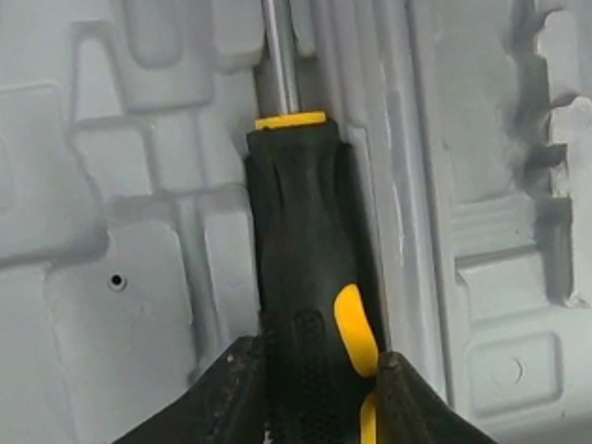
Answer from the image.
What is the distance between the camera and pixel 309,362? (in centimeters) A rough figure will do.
14 centimeters.

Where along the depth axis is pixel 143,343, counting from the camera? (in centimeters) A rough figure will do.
15 centimeters.

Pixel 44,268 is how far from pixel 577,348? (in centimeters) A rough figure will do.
13 centimeters.

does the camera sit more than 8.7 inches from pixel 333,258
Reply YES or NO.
NO.

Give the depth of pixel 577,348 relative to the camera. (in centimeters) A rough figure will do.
18 centimeters.

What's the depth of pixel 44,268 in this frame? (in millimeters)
151 millimeters.

